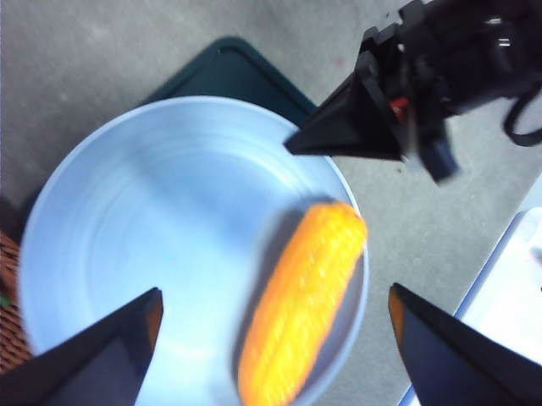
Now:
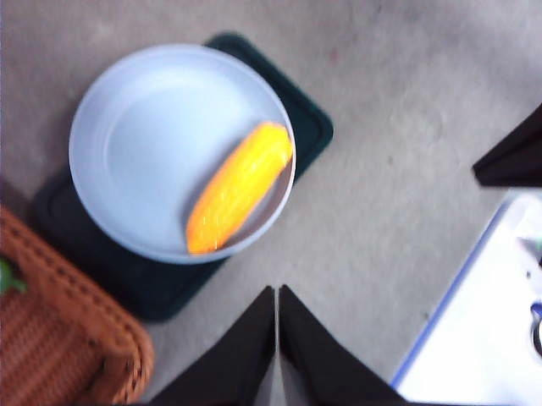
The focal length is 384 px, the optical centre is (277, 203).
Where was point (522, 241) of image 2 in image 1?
[537, 252]
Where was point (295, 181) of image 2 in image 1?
hidden
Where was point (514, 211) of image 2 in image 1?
[527, 224]
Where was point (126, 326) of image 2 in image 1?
hidden
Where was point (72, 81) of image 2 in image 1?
[65, 84]
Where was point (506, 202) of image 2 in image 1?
[520, 215]
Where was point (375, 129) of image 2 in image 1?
hidden
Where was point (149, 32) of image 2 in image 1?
[147, 34]
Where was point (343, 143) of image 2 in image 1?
hidden
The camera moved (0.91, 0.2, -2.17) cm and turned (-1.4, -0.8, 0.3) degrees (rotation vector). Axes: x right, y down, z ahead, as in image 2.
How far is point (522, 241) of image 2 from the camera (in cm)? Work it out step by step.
In image 1: (537, 252)
Lens distortion: small
Corrected for the turn = (537, 252) rotated by (1.4, 0.8, -0.3) degrees = (544, 242)
Shift in x = 544 − 522 = 22 px
Pixels from centre = 544 − 277 = 267 px
Depth = (focal length × move right − pixels from centre × move ahead) ÷ shift = (384 × 0.91 − 267 × (-2.17)) ÷ 22 = (349.44 − (-579.39)) ÷ 22 = 928.83 ÷ 22 = 42.2 cm
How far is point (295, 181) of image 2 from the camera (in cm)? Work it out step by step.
In image 1: hidden, so can't triangulate
Estimated depth ≈ 39.8 cm
